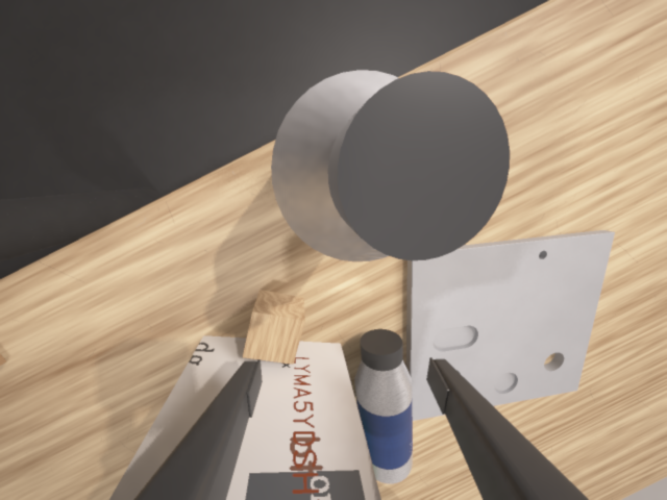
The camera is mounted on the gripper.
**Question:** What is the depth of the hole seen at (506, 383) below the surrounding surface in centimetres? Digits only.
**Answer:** 0.3

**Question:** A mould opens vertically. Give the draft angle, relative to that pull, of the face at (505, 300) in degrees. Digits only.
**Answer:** 90

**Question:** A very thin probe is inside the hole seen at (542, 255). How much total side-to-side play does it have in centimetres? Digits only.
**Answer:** 0.7

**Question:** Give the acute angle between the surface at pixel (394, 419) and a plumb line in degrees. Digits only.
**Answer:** 87

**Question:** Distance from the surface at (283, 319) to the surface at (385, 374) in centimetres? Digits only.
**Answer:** 8.0

